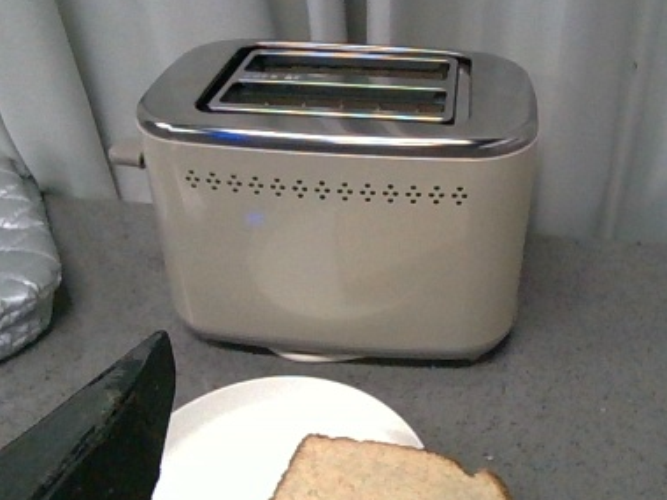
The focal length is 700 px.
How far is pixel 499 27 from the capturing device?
1.861ft

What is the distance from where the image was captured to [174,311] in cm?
56.1

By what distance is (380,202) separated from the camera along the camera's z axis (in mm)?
412

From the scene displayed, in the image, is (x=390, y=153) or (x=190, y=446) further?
(x=190, y=446)

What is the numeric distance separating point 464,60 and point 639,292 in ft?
0.775

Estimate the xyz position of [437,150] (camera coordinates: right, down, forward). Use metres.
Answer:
(0.059, -0.057, 0.389)

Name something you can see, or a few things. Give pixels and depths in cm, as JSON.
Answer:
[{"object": "plate", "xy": [225, 465], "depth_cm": 43.8}, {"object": "toaster", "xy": [344, 206], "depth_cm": 41.8}]

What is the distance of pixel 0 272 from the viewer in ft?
1.764

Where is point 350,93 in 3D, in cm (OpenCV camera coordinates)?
(1.1, -10.1, 44.5)

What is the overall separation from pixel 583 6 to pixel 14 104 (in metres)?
0.500

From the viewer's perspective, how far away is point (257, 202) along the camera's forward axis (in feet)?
1.405

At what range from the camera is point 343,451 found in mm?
416

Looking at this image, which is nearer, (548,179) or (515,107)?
(515,107)

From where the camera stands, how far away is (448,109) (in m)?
0.415

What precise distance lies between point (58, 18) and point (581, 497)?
55.9 centimetres

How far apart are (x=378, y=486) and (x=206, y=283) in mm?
177

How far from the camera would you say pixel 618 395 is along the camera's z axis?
46.1 centimetres

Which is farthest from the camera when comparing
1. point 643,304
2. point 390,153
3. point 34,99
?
point 34,99
